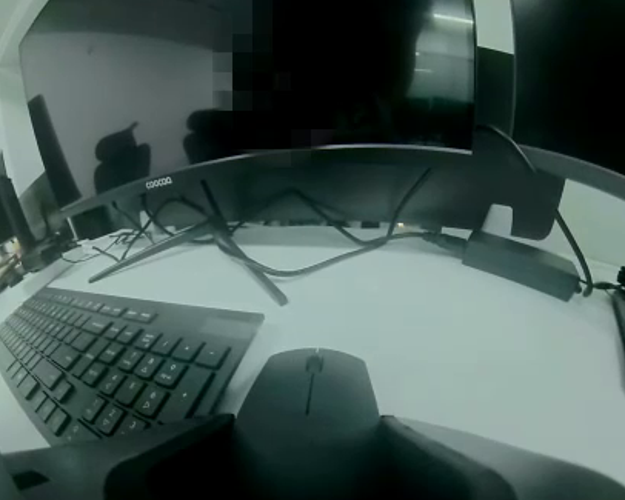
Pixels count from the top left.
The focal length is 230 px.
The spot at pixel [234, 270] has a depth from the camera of 10.0 inches.
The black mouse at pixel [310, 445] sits 2.8 inches from the camera.
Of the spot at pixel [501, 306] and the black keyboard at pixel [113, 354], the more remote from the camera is the spot at pixel [501, 306].
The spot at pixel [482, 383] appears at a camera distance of 4.1 inches.
